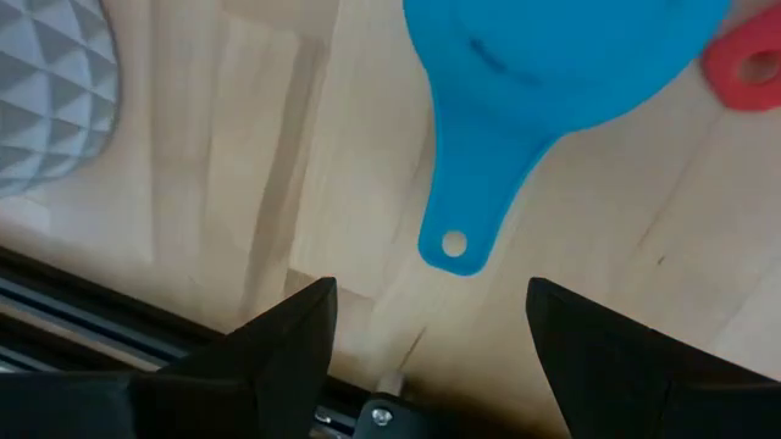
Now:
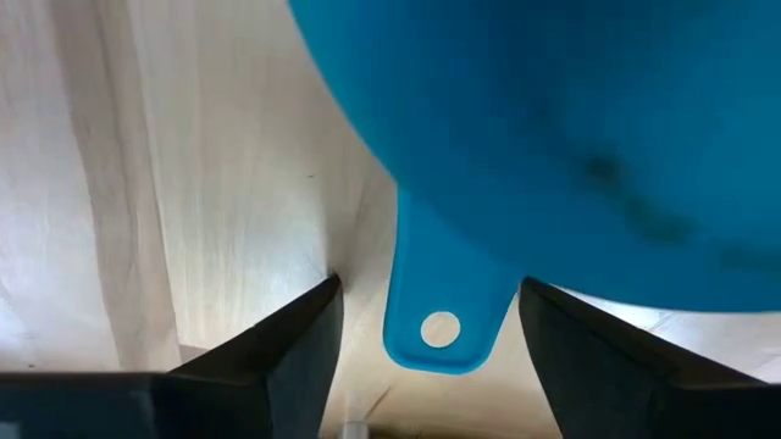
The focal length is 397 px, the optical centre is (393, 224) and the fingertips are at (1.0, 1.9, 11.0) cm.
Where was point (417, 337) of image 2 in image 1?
[440, 247]
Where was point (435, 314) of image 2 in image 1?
[451, 232]
